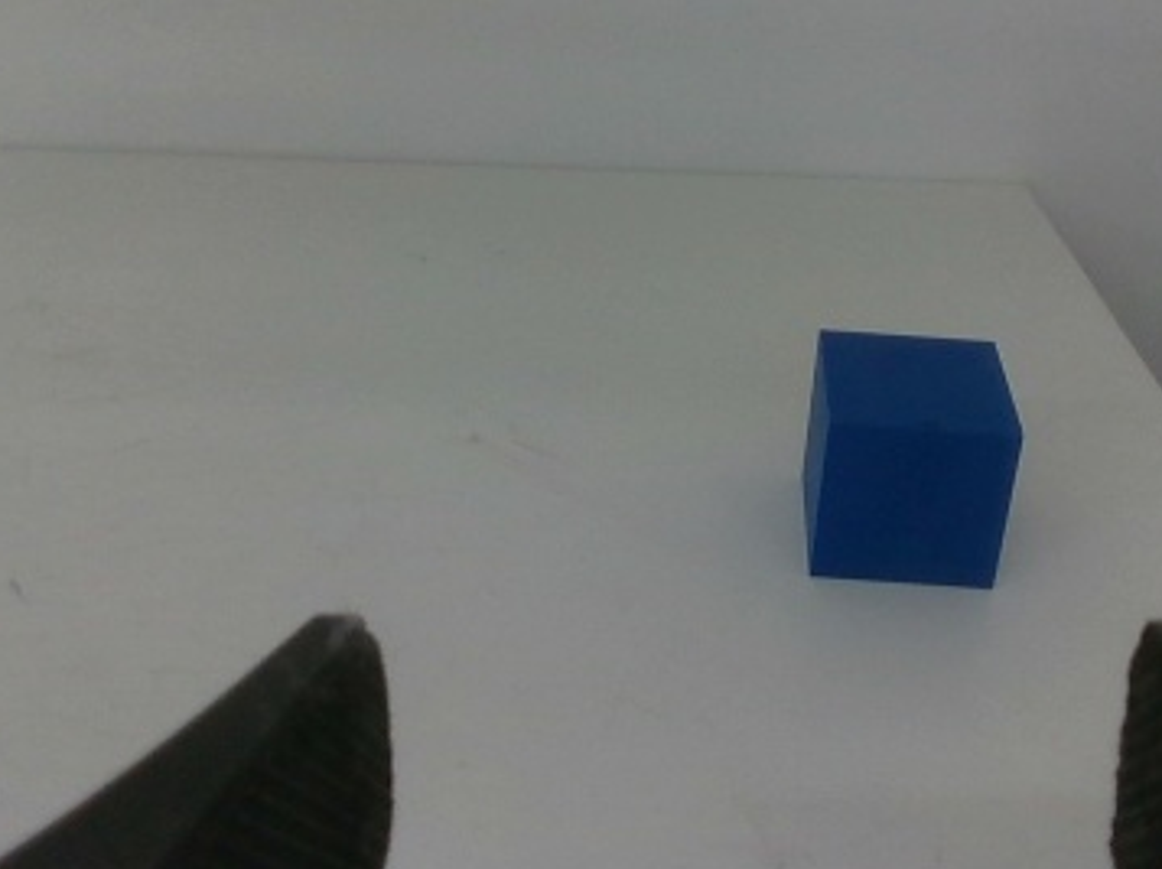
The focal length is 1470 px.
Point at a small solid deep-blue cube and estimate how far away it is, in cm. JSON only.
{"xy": [916, 418], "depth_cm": 37.1}
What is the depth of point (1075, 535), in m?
0.418
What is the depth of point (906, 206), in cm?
63.0
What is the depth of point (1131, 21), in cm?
62.9
